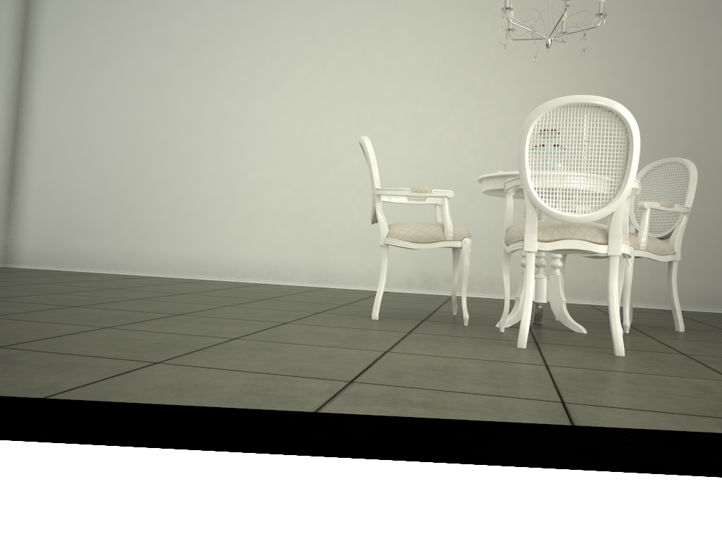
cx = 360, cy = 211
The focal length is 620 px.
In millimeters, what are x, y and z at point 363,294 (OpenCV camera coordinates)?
(22, 722, 5452)

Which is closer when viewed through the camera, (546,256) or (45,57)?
(546,256)

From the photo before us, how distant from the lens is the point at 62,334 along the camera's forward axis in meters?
2.38

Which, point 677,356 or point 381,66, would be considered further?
point 381,66

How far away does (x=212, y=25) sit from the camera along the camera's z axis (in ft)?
21.6

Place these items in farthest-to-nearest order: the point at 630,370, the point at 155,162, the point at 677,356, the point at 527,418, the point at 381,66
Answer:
the point at 155,162 → the point at 381,66 → the point at 677,356 → the point at 630,370 → the point at 527,418

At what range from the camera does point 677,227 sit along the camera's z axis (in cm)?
370

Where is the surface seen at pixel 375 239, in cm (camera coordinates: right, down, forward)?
(14, 27, 605)

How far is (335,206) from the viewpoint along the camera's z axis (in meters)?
6.16

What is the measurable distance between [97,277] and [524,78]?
4.46 meters

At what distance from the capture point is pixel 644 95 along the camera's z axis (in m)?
5.61

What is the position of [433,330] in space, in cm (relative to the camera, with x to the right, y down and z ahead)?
(36, 59, 309)

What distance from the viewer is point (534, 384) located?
6.17 feet

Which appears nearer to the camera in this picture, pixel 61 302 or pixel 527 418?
pixel 527 418

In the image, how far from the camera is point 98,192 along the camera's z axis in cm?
675

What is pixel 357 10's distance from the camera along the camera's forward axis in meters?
6.26

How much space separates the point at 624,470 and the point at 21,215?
7057 millimetres

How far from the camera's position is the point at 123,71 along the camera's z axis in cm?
679

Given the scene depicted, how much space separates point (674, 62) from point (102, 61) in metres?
5.80

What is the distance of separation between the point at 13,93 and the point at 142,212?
209cm

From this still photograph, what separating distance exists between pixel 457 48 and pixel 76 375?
506 centimetres

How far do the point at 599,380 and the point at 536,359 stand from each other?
1.19 ft

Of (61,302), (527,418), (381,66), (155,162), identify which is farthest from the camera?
(155,162)
